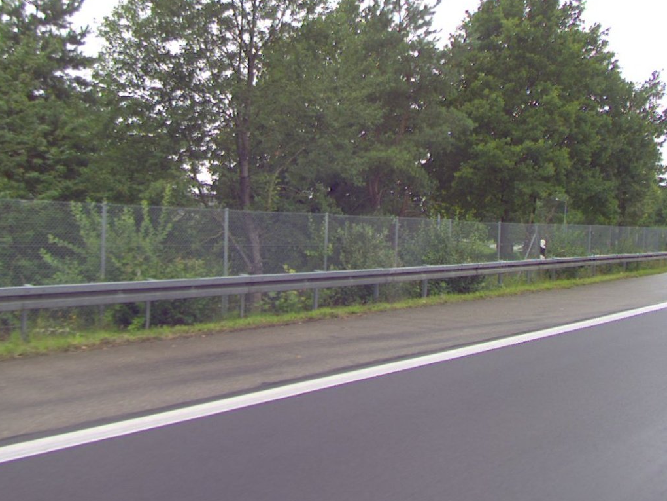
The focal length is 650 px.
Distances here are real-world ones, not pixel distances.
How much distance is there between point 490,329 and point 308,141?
39.7 feet

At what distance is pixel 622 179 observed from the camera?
35.8 m

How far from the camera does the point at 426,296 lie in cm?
1547

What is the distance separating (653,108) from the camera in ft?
125

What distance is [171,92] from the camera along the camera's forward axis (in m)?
14.2

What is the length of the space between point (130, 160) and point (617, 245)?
22308mm

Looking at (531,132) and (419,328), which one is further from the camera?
(531,132)

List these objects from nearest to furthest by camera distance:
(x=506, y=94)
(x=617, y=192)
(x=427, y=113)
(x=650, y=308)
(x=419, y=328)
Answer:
1. (x=419, y=328)
2. (x=650, y=308)
3. (x=427, y=113)
4. (x=506, y=94)
5. (x=617, y=192)

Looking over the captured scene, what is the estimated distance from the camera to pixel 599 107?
30688 millimetres

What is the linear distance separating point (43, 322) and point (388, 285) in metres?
8.27

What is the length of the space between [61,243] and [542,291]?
13.3 m

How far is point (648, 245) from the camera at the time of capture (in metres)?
32.1

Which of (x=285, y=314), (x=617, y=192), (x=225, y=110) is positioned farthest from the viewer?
(x=617, y=192)

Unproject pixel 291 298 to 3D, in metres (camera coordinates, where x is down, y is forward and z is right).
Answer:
(0.89, 12.36, -0.82)

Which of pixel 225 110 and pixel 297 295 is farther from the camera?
pixel 225 110

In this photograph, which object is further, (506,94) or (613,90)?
(613,90)

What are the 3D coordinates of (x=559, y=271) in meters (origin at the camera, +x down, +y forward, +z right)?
(0.63, 22.42, 7.24)

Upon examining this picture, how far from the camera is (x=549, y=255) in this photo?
2076 centimetres

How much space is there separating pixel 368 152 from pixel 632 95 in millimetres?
19939

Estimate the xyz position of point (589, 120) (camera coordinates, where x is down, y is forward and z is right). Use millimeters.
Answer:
(-5413, 29732, 10927)

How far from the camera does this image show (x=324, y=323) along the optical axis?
10.9m

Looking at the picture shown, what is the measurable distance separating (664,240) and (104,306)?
33.5 m

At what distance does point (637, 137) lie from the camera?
35.4 m
